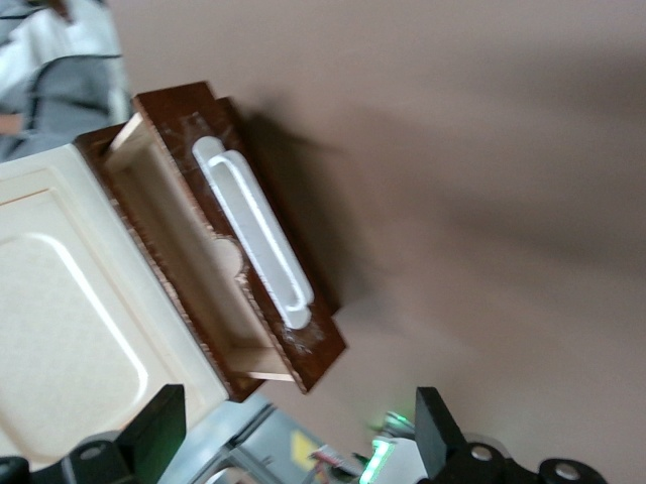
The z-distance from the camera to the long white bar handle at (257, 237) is 381 millimetres.
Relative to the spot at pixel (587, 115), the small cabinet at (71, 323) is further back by 87 millimetres.
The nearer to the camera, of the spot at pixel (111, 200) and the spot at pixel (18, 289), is the spot at pixel (18, 289).
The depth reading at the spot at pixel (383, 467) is 625 millimetres.
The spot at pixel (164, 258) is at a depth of 448 millimetres.
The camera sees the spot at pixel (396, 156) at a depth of 422 millimetres.
